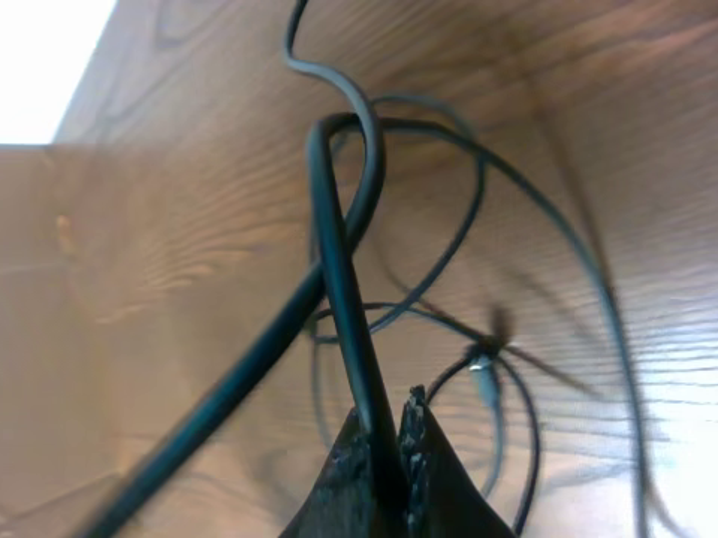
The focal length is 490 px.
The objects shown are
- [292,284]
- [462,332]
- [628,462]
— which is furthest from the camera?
[292,284]

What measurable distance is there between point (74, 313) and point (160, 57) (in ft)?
1.82

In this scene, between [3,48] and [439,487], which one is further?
[3,48]

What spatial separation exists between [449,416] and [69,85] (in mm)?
742

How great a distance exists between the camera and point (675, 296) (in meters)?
0.20

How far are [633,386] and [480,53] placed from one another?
184 mm

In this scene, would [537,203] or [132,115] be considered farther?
[132,115]

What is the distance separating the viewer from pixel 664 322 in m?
0.21

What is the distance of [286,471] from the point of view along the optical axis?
0.47 m

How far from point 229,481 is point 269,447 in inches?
4.90

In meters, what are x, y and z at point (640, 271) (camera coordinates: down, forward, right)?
(0.001, 0.213, 0.128)

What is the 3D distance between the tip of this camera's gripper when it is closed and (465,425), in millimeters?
226

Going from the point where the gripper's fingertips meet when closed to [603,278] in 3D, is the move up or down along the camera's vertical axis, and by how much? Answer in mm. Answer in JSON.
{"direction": "up", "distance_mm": 30}

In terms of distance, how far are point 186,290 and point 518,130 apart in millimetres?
433

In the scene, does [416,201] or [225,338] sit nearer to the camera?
[416,201]

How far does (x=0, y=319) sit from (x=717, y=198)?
0.96 metres

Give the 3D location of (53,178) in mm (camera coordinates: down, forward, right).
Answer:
(-163, 890, -550)

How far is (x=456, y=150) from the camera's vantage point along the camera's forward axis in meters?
0.27

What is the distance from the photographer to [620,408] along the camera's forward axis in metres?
0.23

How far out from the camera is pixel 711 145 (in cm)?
18.6

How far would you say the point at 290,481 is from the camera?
46.9 cm

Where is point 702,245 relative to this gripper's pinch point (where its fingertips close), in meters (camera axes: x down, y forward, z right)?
(-0.044, 0.100, 0.139)

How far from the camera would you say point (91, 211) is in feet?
2.51

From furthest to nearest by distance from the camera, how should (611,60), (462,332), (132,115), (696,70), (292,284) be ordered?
(132,115) > (292,284) > (462,332) > (611,60) > (696,70)

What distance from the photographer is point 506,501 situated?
0.29 metres

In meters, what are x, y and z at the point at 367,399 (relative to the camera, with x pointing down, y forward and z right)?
(0.023, 0.085, 0.002)

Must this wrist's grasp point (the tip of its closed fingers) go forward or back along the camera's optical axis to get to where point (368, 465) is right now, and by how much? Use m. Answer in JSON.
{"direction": "back", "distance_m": 0.026}
